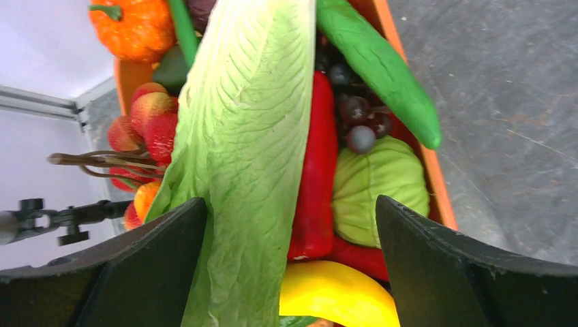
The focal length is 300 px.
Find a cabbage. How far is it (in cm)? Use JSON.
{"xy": [379, 173], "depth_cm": 20.8}
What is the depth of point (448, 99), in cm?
36.6
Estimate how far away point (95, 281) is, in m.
0.07
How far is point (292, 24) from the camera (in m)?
0.17
